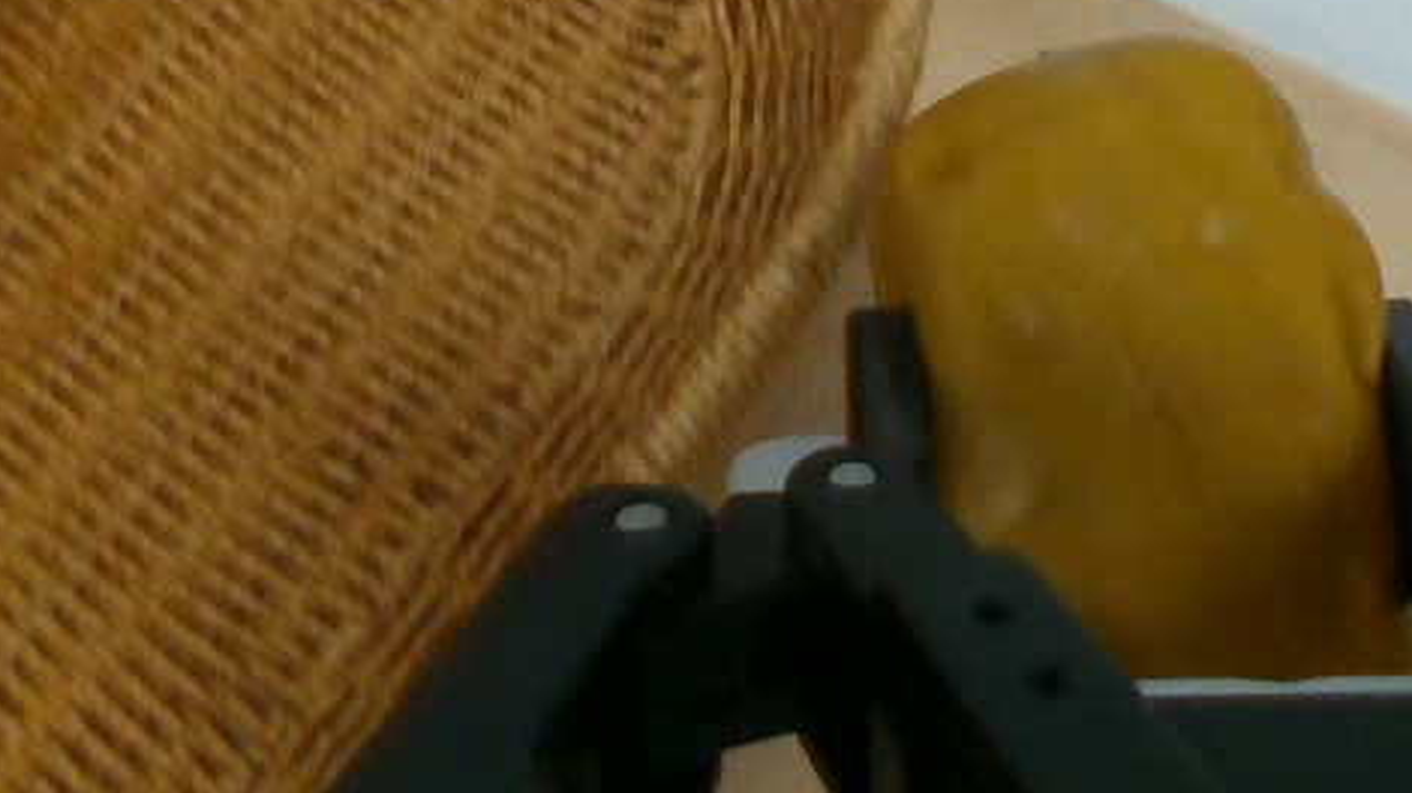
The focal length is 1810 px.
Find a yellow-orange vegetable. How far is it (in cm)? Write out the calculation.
Pixel: (1143, 328)
Endpoints: (936, 399), (1383, 342)
Size in pixels = √((1383 − 936)² + (399 − 342)²) = 451 px
Physical size ≈ 4.3 cm
Depth = focal length × physical size ÷ size in pixels = 1810 × 4.3 ÷ 451 = 17.3 cm
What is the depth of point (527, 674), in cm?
12.0
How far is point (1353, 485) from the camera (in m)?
0.169
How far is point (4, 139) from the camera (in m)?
0.358
